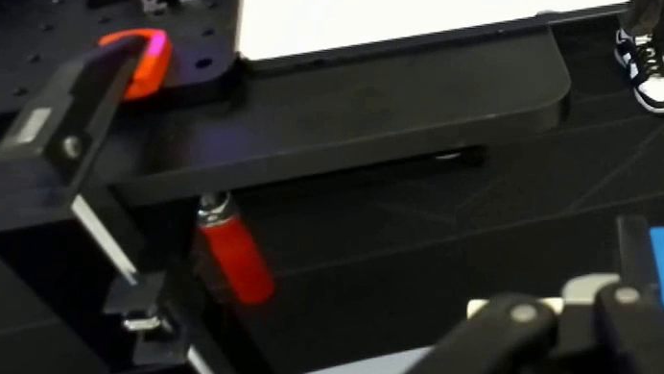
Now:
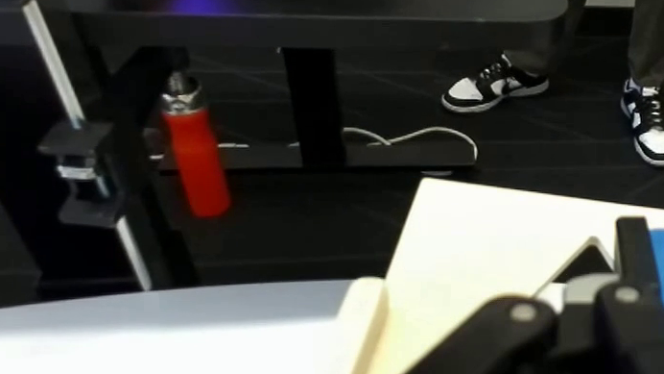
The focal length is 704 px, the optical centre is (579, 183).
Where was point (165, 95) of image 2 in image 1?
[200, 211]
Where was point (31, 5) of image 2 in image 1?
[77, 200]
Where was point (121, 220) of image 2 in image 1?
[189, 350]
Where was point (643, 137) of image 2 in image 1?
[642, 87]
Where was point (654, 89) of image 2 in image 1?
[647, 37]
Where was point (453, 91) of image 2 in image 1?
hidden
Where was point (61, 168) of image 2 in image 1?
[128, 322]
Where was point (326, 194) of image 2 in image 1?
[342, 196]
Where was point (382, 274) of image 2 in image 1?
hidden
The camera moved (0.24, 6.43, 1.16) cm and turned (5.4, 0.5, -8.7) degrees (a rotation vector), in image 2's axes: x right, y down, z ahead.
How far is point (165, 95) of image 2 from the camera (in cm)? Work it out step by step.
Same point in image 1: (200, 211)
Lens distortion: small
Without the rotation = (200, 211) rotated by (-5.4, -0.5, 8.7) degrees = (185, 219)
Shift in y = 219 - 95 = 124 px
Pixels from centre = 219 - 183 = 36 px
Depth = (focal length × move down - pixels from centre × move ahead) / shift = (704 × 6.43 - 36 × 1.16) / 124 = (4526.72 - 41.76) / 124 = 4484.96 / 124 = 36.2 cm
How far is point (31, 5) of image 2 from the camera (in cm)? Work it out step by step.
Same point in image 1: (77, 200)
Lens distortion: small
Without the rotation = (77, 200) rotated by (-5.4, -0.5, 8.7) degrees = (65, 189)
Shift in y = 189 - 5 = 184 px
Pixels from centre = 189 - 183 = 6 px
Depth = (focal length × move down - pixels from centre × move ahead) / shift = (704 × 6.43 - 6 × 1.16) / 184 = (4526.72 - 6.96) / 184 = 4519.76 / 184 = 24.6 cm
